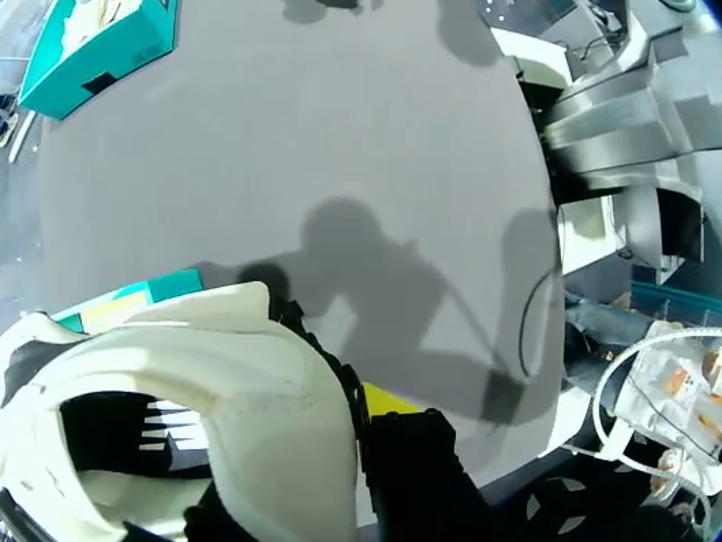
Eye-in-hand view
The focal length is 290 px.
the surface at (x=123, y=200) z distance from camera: 33.1 centimetres
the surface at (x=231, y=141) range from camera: 35.5 centimetres
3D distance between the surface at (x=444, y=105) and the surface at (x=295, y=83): 23.5 centimetres
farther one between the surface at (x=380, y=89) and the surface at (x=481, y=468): the surface at (x=481, y=468)
